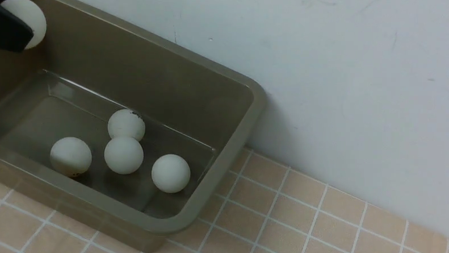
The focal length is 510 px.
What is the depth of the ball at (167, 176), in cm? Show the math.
Actual size ≈ 4.0 cm
Edge pixels: (157, 187), (184, 159)
Size in the image = √((184 − 157)² + (187 − 159)²) = 39 px
Depth = focal length × actual size / size in the image = 510 × 4.0 / 39 = 52.3 cm
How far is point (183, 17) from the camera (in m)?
0.543
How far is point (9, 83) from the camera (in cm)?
59.2
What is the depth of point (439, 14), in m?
0.432
